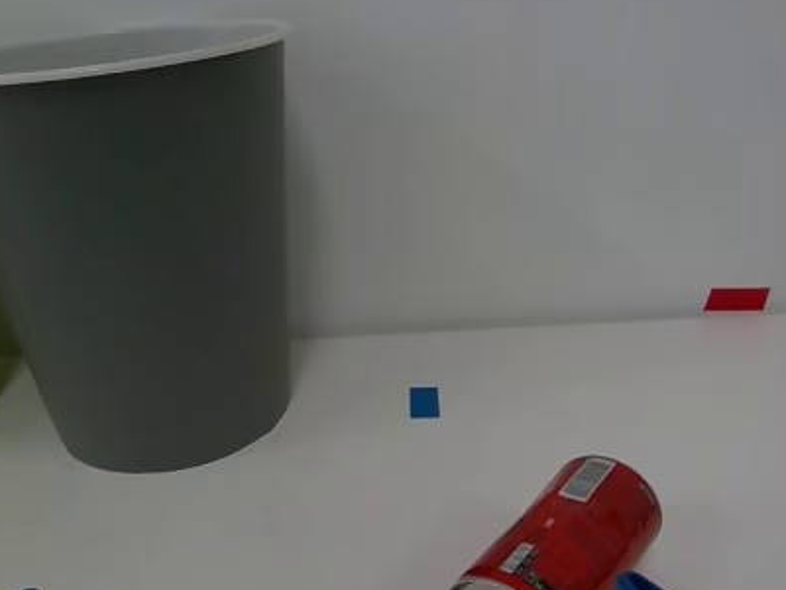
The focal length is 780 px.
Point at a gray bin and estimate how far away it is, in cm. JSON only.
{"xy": [136, 229], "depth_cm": 38.0}
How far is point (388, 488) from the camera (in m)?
0.436
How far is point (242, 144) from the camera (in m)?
0.391
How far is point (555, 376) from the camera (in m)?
0.525
